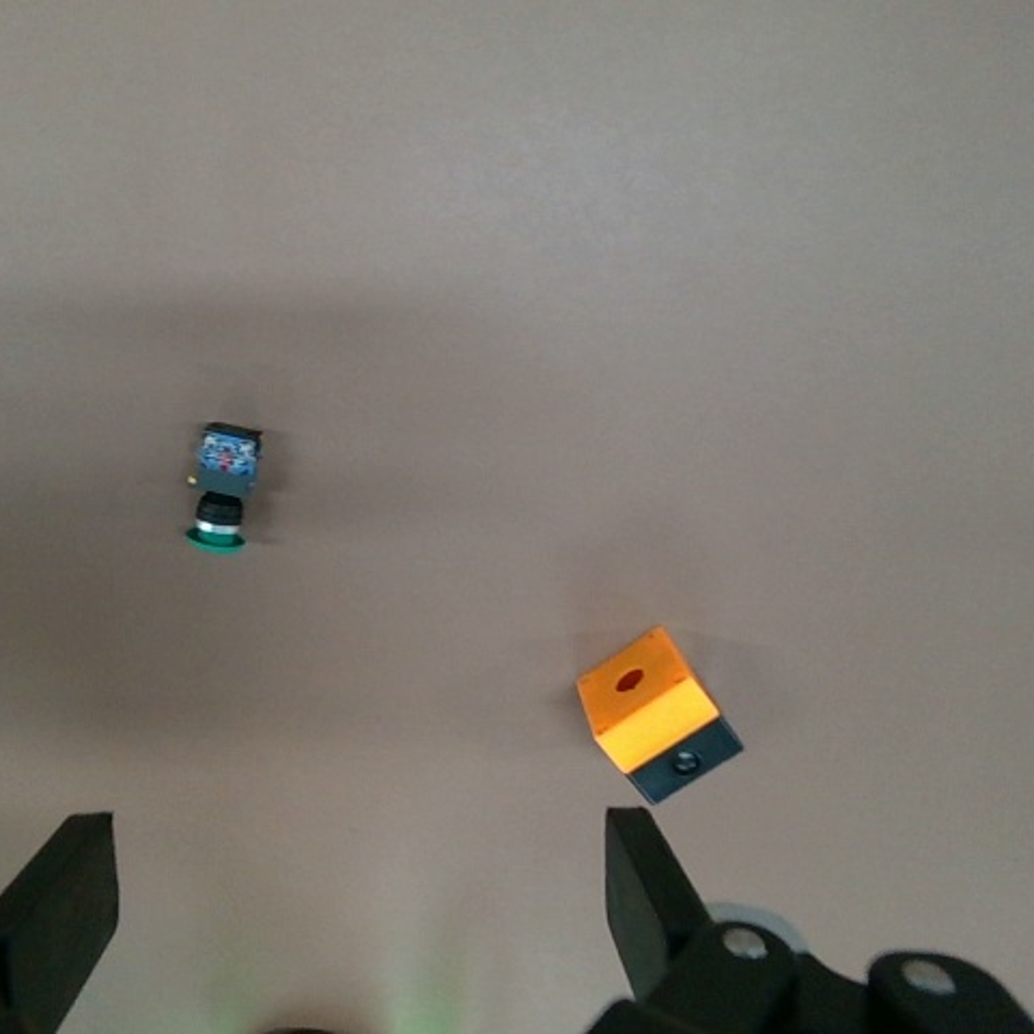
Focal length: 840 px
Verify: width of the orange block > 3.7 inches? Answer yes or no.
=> No.
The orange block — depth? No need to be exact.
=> 21 inches from the camera.
